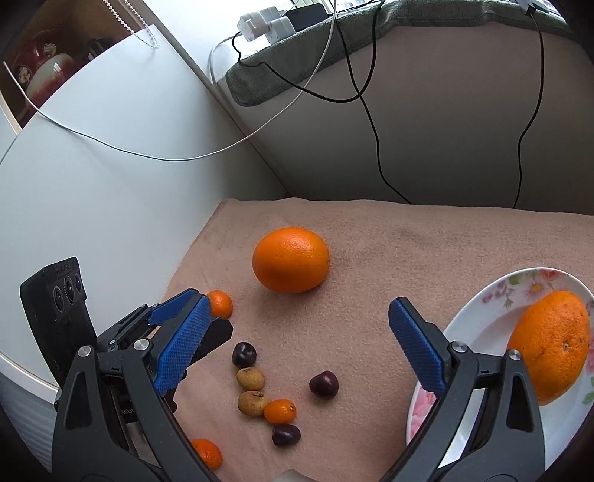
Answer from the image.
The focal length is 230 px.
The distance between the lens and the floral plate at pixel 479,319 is 11.0 cm.
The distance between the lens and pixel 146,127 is 27.9 cm.
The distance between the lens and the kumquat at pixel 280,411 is 14.5 cm.
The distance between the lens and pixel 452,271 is 16.0 cm.
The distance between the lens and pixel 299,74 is 26.9 cm.
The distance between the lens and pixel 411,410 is 9.4 cm.
